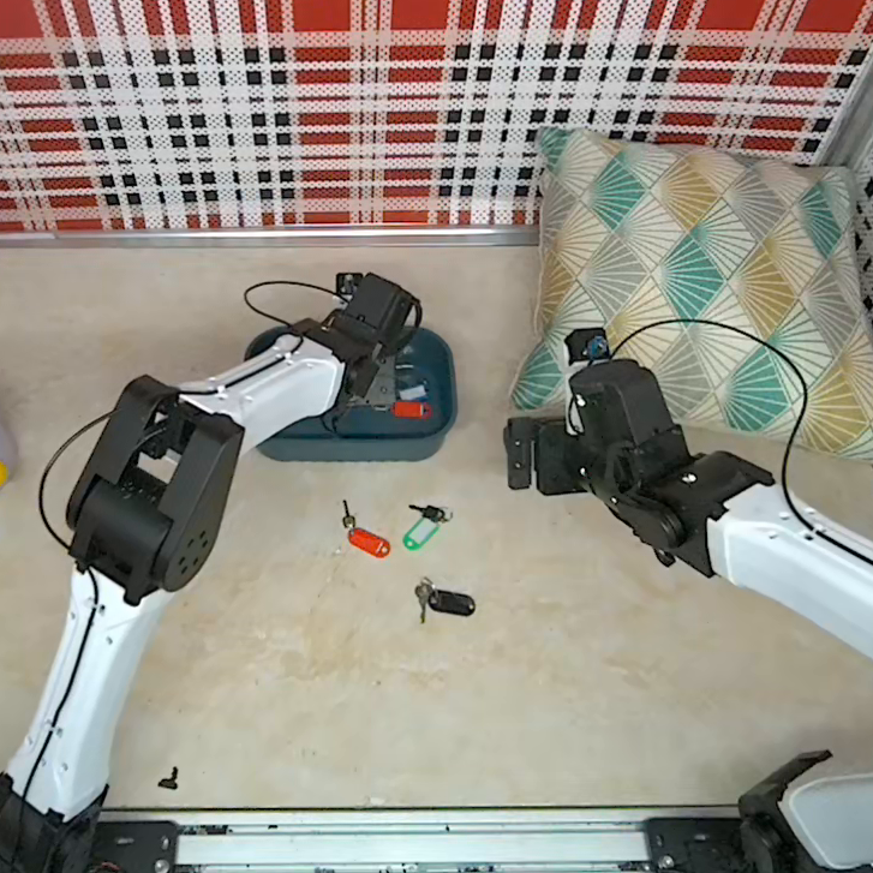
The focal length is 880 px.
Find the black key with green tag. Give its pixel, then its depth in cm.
(422, 531), 95.7 cm
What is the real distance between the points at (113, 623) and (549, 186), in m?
0.776
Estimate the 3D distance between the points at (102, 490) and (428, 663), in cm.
42.1
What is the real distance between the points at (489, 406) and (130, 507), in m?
0.558
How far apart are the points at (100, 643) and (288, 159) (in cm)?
74.9
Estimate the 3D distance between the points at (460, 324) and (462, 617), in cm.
37.9
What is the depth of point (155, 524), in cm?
59.6
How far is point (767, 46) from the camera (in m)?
1.055
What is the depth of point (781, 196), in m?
1.041
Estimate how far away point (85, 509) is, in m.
0.611
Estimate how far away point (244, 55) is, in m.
1.071
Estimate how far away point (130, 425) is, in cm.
61.8
